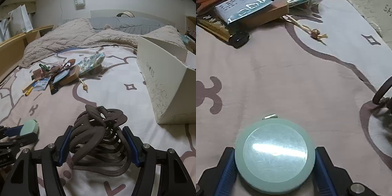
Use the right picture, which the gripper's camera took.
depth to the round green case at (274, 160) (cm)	10.8
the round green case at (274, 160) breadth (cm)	4.8
